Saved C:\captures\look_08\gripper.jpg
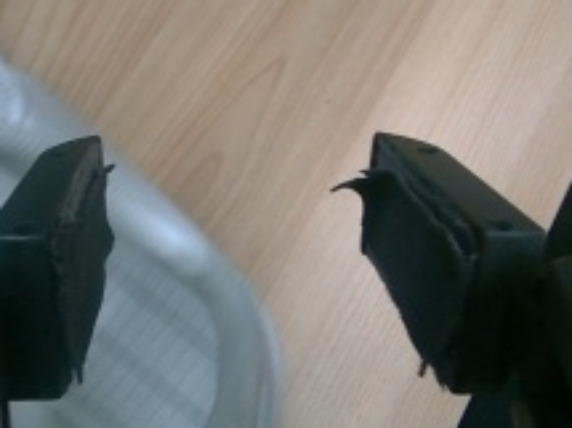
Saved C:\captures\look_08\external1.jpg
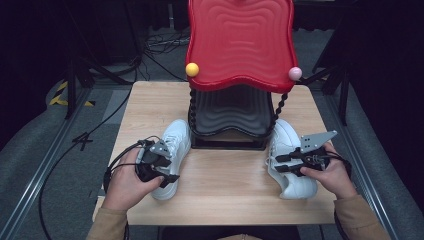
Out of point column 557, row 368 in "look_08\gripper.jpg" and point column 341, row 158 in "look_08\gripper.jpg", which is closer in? point column 557, row 368 in "look_08\gripper.jpg"
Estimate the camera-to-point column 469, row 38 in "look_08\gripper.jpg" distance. 25.4 centimetres
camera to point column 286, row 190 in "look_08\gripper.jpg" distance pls 22.5 centimetres
